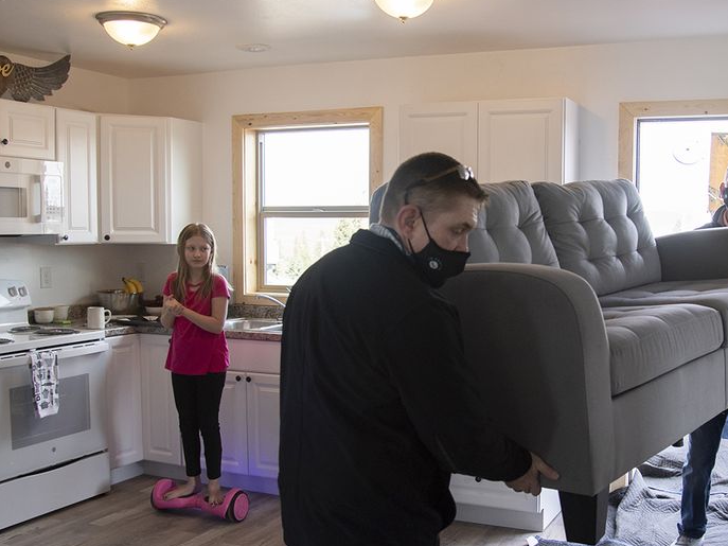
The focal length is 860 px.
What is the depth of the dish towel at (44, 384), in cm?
423.0
